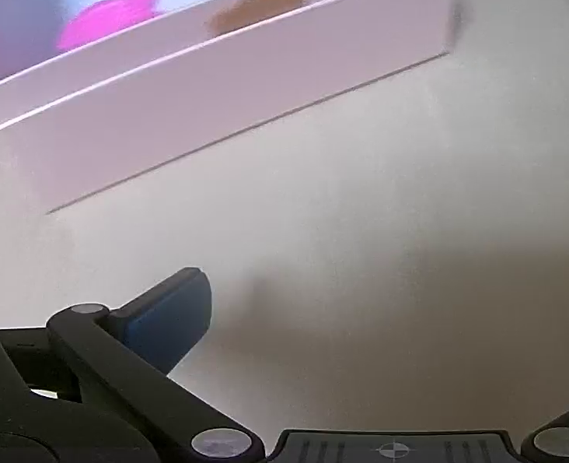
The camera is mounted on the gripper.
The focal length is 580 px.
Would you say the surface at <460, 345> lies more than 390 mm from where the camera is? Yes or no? no
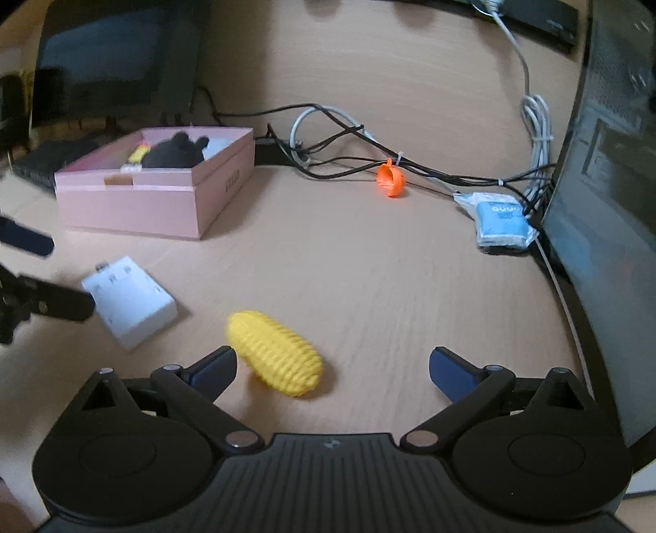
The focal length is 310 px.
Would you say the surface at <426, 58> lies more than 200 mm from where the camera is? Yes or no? yes
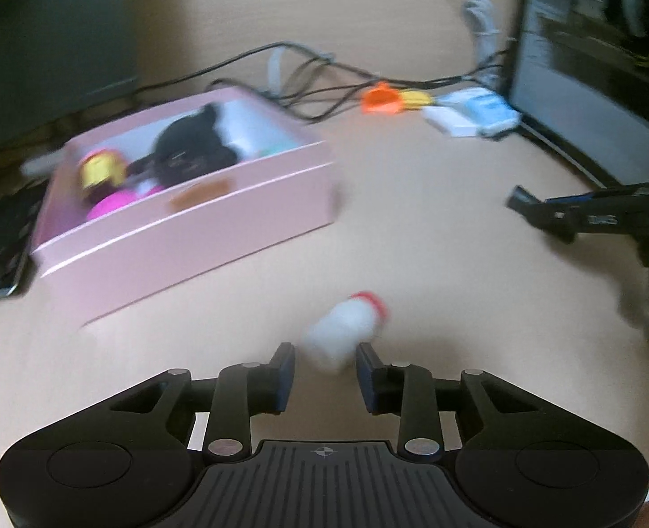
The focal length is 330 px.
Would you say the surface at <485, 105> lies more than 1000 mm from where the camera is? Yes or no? no
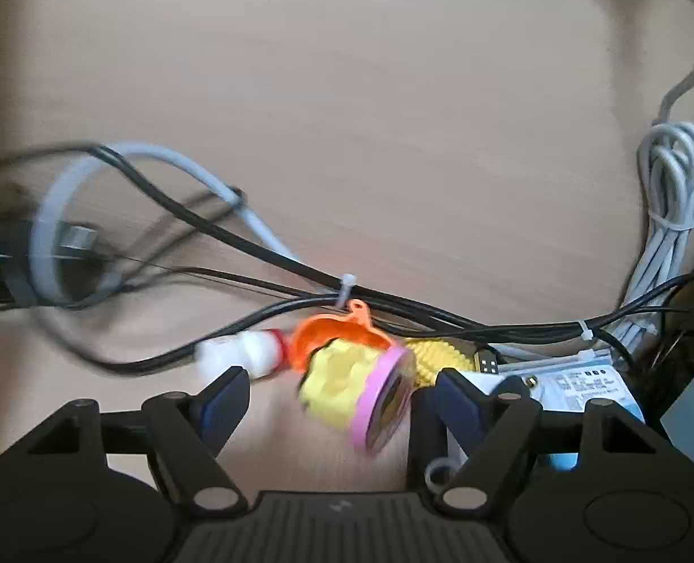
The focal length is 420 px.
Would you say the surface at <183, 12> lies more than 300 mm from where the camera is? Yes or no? no
